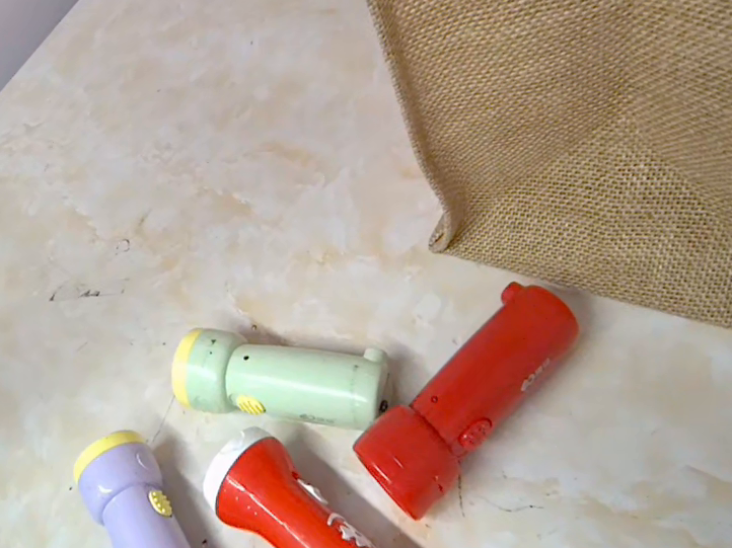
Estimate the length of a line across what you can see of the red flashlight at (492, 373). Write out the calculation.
Real span ≈ 12.2 cm
Opposite edges: (381, 487), (563, 302)
Apparent span = √((563 - 381)² + (487 - 302)²) = 260 px
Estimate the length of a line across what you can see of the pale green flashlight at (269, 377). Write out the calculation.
Real span ≈ 11.9 cm
Opposite edges: (172, 366), (382, 390)
Apparent span = √((382 - 172)² + (390 - 366)²) = 211 px
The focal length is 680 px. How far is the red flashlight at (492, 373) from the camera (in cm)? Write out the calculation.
Depth = focal length × real span / apparent span = 680 × 12.2 / 260 = 31.9 cm
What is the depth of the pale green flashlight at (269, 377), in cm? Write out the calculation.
Depth = focal length × real span / apparent span = 680 × 11.9 / 211 = 38.4 cm
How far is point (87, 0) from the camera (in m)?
0.72
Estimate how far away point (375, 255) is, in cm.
42.6
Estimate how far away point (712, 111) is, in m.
0.26
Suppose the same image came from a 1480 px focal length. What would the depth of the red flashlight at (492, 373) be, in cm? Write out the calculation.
Depth = focal length × real span / apparent span = 1480 × 12.2 / 260 = 69.4 cm
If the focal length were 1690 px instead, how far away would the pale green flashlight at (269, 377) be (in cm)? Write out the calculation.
Depth = focal length × real span / apparent span = 1690 × 11.9 / 211 = 95.3 cm
